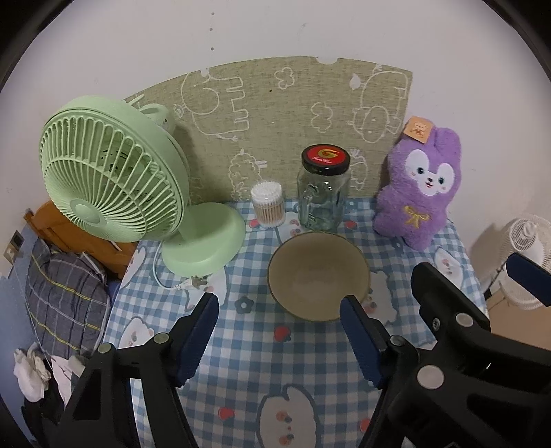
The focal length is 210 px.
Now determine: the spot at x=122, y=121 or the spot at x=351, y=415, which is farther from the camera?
The spot at x=351, y=415
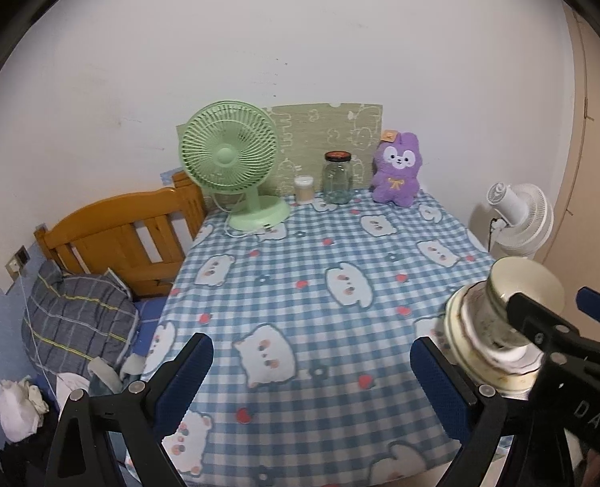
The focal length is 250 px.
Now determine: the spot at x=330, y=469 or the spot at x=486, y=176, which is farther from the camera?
The spot at x=486, y=176
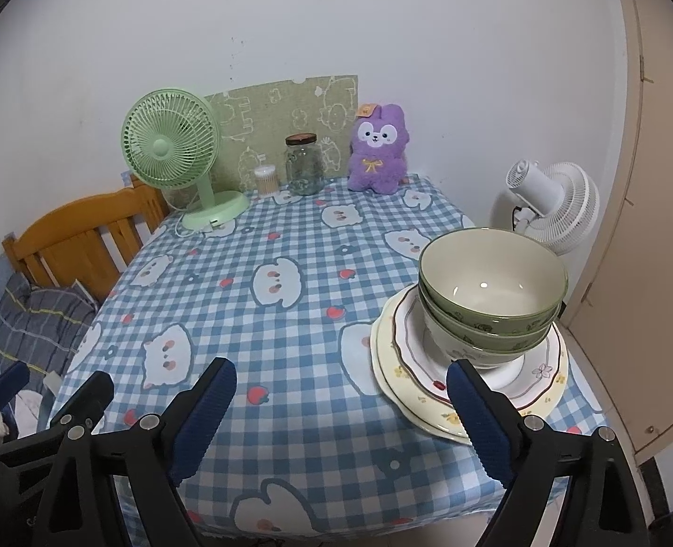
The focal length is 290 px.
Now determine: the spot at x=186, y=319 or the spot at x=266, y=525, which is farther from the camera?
The spot at x=186, y=319
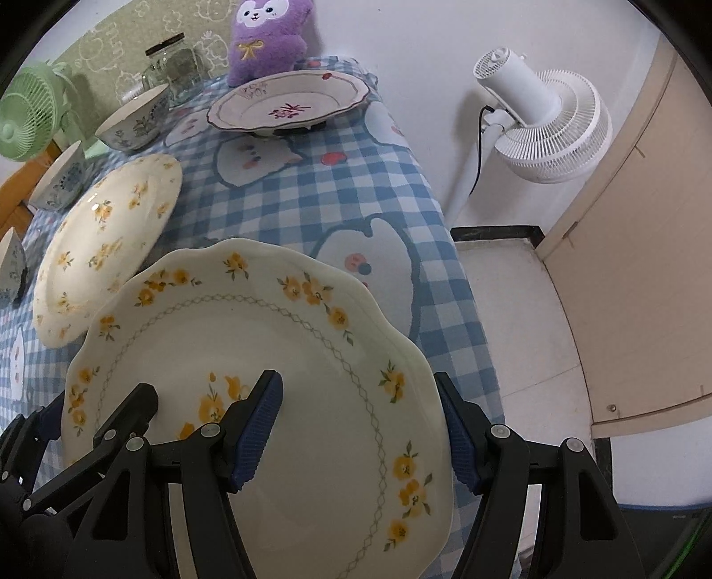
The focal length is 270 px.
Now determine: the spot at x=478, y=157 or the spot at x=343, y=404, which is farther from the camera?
The spot at x=478, y=157
